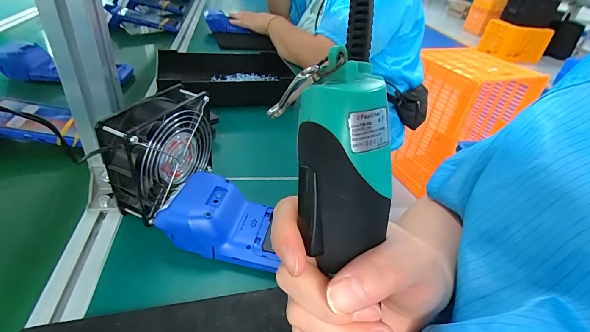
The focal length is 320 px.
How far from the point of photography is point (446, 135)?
1.37 meters

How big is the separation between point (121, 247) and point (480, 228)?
327mm

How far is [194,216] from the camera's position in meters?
0.31

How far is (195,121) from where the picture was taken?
1.170 feet

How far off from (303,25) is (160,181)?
2.526 ft

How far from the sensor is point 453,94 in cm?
132.8

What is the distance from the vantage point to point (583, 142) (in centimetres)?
18.8

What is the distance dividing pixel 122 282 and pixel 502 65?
1603 millimetres

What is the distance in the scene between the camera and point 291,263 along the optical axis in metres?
0.14

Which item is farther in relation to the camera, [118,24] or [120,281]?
[118,24]

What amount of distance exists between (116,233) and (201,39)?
0.69 metres

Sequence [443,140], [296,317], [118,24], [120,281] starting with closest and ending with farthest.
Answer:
1. [296,317]
2. [120,281]
3. [118,24]
4. [443,140]

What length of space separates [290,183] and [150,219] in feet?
0.60

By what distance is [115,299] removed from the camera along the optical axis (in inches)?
11.14

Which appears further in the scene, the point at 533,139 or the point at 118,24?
the point at 118,24

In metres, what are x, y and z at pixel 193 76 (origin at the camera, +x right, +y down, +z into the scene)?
(-0.211, -0.186, 0.662)

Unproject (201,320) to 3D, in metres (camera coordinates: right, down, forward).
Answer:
(-0.078, 0.130, 0.268)

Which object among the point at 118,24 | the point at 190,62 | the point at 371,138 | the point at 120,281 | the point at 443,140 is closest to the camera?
the point at 371,138

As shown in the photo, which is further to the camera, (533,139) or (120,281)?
(120,281)

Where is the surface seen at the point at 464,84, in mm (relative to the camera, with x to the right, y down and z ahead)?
(693, -334, 1302)

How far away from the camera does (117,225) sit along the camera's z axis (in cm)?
34.8

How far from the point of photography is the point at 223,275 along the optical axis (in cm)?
31.6

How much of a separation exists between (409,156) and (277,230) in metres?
1.53
